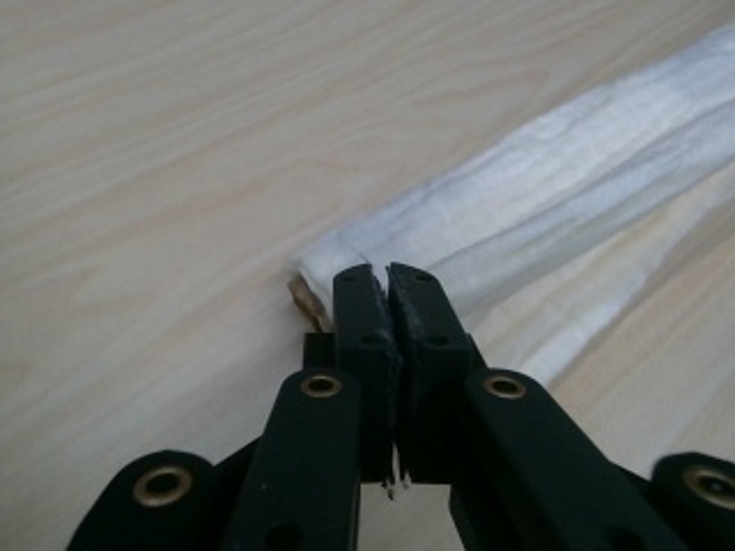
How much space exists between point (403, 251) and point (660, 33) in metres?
0.201

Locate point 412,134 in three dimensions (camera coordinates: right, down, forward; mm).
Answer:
(18, -59, 209)

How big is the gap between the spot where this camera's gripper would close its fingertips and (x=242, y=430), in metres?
0.057

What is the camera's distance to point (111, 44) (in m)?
0.237

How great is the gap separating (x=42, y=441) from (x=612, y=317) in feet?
0.570

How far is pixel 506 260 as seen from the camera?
16.8cm

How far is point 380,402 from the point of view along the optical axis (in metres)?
0.080

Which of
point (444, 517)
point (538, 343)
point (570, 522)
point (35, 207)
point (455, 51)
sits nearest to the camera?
point (570, 522)

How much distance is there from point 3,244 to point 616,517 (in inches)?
7.73

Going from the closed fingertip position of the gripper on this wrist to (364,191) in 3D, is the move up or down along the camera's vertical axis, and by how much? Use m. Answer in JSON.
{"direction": "up", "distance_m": 0.039}

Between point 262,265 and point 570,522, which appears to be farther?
point 262,265

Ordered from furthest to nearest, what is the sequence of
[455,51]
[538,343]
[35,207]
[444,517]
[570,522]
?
[455,51] > [35,207] > [538,343] > [444,517] > [570,522]

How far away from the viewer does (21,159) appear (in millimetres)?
191

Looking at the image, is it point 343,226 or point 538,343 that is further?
point 343,226

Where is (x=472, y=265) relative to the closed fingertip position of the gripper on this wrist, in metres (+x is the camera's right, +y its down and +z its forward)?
(0.031, -0.011, 0.051)

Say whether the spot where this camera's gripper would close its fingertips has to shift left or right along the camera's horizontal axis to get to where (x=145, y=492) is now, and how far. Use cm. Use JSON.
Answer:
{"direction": "left", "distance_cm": 2.8}

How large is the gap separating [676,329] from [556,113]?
9.8 centimetres

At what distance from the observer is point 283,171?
0.194 m

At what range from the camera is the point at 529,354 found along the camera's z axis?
154mm

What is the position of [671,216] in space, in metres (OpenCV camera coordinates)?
(0.110, -0.021, 0.187)

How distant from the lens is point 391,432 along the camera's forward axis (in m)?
0.082

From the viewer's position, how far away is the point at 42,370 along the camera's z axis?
14.3 cm

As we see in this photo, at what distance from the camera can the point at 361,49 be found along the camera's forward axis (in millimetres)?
243

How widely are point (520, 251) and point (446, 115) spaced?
78mm

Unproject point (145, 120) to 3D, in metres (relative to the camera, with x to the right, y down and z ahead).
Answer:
(-0.095, -0.066, 0.207)

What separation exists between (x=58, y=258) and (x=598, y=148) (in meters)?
0.203

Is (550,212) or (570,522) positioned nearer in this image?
(570,522)
